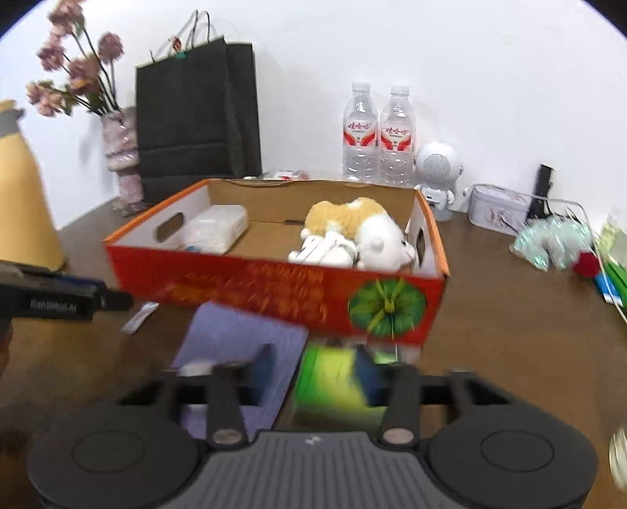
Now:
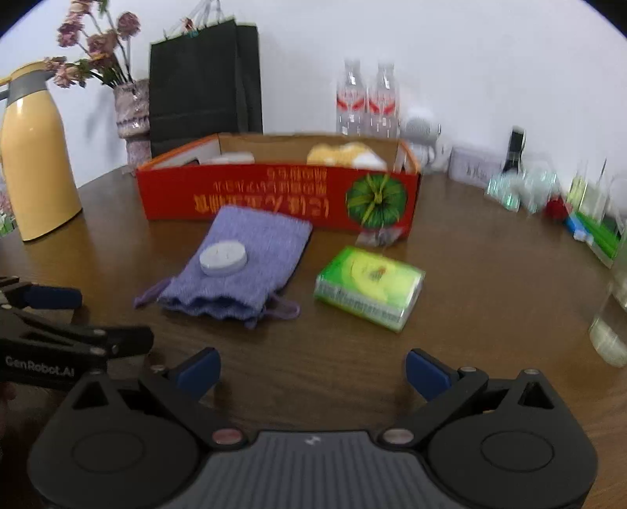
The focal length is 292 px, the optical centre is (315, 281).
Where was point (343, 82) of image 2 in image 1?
[350, 109]
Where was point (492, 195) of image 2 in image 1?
[520, 251]
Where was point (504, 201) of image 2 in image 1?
[533, 259]
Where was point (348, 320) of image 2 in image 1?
hidden
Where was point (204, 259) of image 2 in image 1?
hidden
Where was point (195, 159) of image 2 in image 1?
[179, 214]
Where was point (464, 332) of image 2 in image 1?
hidden
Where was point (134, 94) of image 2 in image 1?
[121, 124]
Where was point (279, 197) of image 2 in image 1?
[266, 298]
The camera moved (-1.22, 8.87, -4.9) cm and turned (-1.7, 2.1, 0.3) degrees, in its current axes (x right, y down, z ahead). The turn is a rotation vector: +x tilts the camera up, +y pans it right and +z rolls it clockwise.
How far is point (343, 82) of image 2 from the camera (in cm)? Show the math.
Match in image 1: (350, 109)
Lens distortion: too large to triangulate
Estimated depth ≈ 47.7 cm
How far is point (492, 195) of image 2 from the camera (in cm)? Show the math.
Match in image 1: (520, 251)
Lens distortion: too large to triangulate
Estimated depth ≈ 40.7 cm
